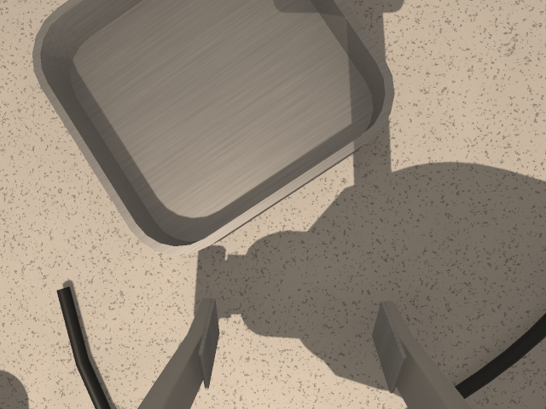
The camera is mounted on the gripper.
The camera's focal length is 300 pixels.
Going straight from pixel column 229, row 62 to the tray seen at column 210, row 104 covers 2.2 cm.
The Euclidean distance from pixel column 300, row 20 to pixel column 114, row 37 measures 9.0 cm.
Measured point to point, pixel column 490, row 250 and pixel column 68, row 82 are 21.3 cm apart.
